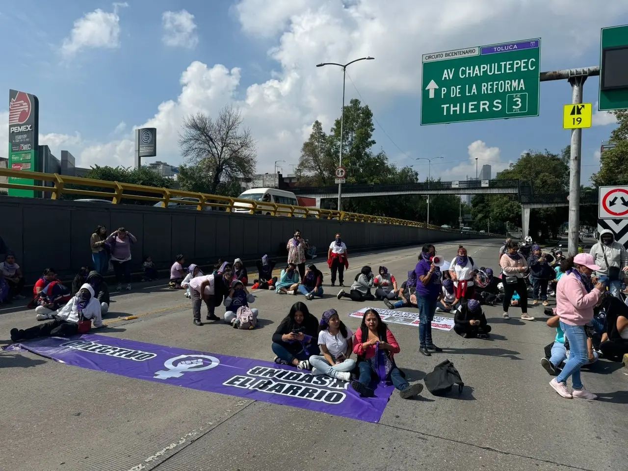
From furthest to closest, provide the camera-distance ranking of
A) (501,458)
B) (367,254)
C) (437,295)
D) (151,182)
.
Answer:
1. (151,182)
2. (367,254)
3. (437,295)
4. (501,458)

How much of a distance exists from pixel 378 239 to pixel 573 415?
3245 centimetres

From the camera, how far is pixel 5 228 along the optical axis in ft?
35.3

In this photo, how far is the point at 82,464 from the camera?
3.60 meters

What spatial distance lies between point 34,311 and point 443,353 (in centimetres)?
813

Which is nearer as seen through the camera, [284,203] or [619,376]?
[619,376]

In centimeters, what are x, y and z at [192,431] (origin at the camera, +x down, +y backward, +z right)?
(180, -425, -112)

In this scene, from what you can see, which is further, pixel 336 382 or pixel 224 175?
pixel 224 175

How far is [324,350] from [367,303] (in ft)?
19.5

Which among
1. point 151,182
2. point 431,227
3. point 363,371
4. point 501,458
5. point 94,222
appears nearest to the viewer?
point 501,458

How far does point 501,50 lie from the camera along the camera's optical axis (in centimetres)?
1380

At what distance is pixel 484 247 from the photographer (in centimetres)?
4431

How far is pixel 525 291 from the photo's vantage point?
10.2m

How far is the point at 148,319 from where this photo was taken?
29.7 feet

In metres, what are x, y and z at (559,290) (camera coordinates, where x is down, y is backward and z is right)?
(0.67, -5.59, 2.96)

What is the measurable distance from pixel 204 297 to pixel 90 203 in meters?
5.96

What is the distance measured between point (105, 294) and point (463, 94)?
37.9 ft

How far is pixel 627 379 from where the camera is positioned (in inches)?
245

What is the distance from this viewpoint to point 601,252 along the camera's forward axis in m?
9.45

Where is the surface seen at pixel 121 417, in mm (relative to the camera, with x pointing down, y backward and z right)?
(1774, -4508, -1870)

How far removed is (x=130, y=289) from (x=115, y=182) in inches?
140

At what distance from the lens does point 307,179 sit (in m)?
68.7

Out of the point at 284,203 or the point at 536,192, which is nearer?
the point at 284,203
